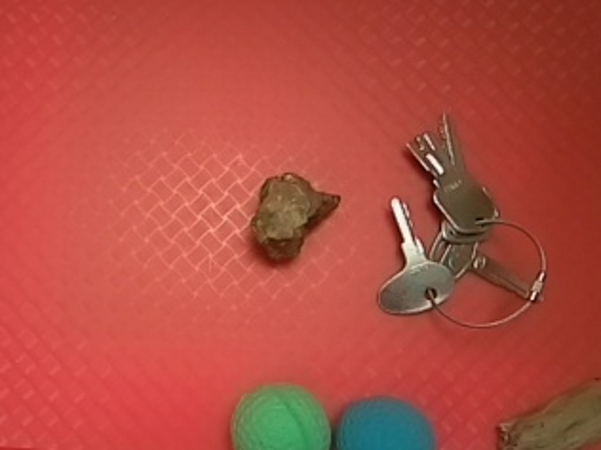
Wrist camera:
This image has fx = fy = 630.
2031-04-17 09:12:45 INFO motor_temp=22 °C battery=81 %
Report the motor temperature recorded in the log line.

The recorded motor temperature is 22 °C.

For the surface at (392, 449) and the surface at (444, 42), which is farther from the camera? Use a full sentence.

Comparing the surface at (392, 449) with the surface at (444, 42), the object at greater depth is the surface at (444, 42).

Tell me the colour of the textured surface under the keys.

The textured surface is red.

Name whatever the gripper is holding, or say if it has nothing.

Nothing

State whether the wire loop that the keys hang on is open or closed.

Closed

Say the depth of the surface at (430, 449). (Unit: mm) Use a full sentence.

The distance between the lens and the surface at (430, 449) is 258 mm.

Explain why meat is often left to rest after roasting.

Resting helps the meat hold on to more of its juices when it is carved.

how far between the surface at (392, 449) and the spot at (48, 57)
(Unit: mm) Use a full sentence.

Measured in 3D, the distance from the surface at (392, 449) to the spot at (48, 57) is 238 mm.

